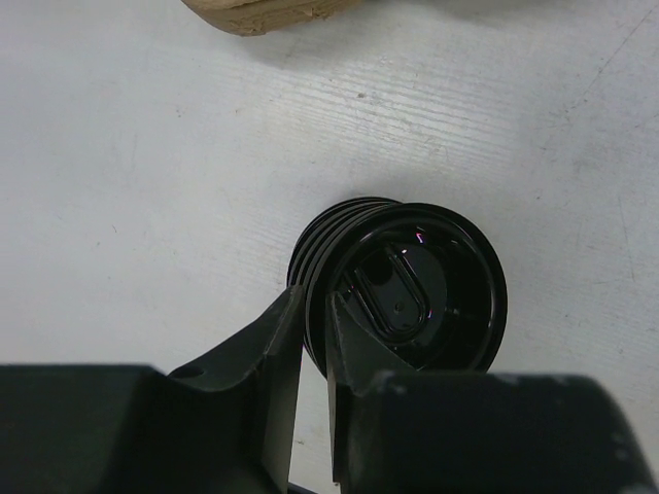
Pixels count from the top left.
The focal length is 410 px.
Any idea how far the point at (436,316) is from the point at (322,358)?
A. 11.6 centimeters
B. 5.9 centimeters
B
Camera distance of the point at (114,63)?
A. 25.1 centimeters
B. 48.6 centimeters
A
Guess how far the point at (567,87) is from the lens.
A. 11.8 centimeters
B. 20.9 centimeters
C. 6.7 centimeters
D. 36.7 centimeters
B
Can you tell how far the point at (422,74) is from the camera?
A. 44.3 centimeters
B. 10.9 centimeters
C. 5.4 centimeters
D. 22.0 centimeters
D
If I'm looking through this camera, how far away is the point at (346,61)?
A. 22.6 centimeters
B. 37.3 centimeters
A
